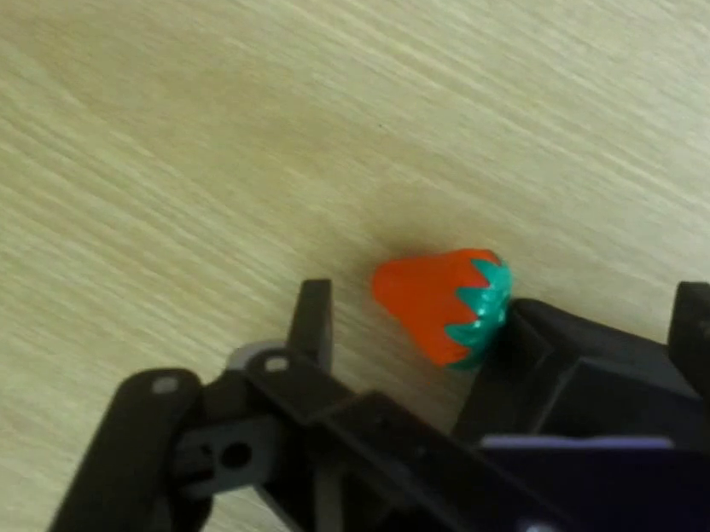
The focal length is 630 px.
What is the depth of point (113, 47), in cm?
23.3
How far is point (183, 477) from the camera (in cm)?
10.0
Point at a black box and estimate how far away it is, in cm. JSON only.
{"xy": [518, 369], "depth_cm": 20.6}
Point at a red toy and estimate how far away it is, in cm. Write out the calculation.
Pixel: (428, 303)
Endpoints: (437, 253), (453, 369)
Apparent size = sqrt((453 - 437)**2 + (369 - 253)**2) = 117 px
Physical size ~ 4.0 cm
Depth = focal length * physical size / apparent size = 630 * 4.0 / 117 = 21.5 cm
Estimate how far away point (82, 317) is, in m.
0.25
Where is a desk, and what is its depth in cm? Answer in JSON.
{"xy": [98, 131], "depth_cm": 23.7}
